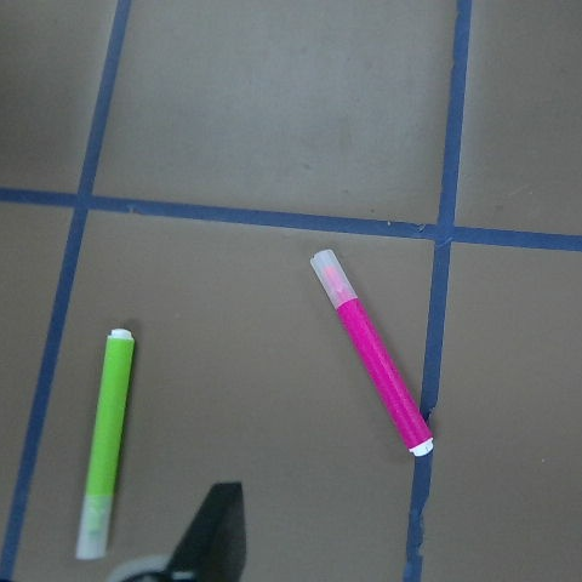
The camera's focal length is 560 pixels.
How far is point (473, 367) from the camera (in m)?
0.333
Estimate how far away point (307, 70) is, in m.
0.379
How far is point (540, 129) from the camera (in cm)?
35.7
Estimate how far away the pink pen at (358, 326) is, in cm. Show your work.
Real span ≈ 13.3 cm
Edge pixels: (318, 252), (426, 453)
Span in pixels = sqrt((426 - 318)^2 + (453 - 252)^2) = 228 px
Depth = focal length * real span / span in pixels = 560 * 13.3 / 228 = 32.7 cm
